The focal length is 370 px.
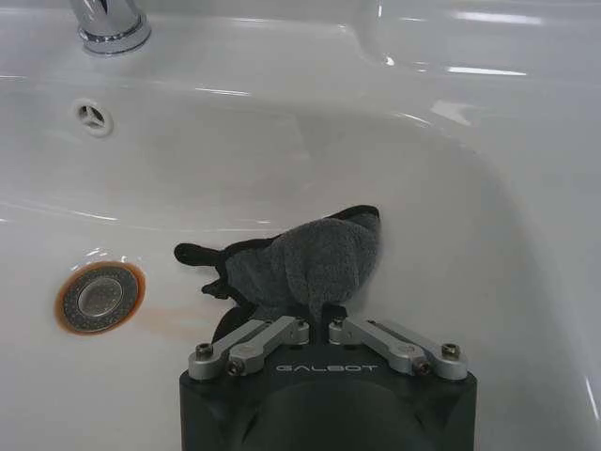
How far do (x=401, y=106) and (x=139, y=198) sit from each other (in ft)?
0.708

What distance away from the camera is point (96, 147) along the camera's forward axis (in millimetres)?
281

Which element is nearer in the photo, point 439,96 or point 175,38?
point 439,96

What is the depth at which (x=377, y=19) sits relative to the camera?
0.266m

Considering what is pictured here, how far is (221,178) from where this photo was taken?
276mm

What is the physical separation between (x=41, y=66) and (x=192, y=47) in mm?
107

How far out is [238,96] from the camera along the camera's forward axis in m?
0.239

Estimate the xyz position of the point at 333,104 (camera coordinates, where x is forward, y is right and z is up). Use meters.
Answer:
(0.233, 0.025, 0.080)

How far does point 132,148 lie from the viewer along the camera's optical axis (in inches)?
10.84

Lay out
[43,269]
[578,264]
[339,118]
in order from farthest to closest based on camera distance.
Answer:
[43,269] > [339,118] > [578,264]

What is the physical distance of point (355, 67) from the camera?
252 millimetres

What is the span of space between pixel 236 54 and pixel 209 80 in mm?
33

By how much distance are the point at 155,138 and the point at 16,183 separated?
147mm

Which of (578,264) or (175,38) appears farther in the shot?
(175,38)

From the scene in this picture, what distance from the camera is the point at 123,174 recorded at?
0.956 feet

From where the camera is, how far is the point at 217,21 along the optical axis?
0.286 metres

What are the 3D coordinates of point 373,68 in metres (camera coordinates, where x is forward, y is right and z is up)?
(0.251, 0.055, 0.112)
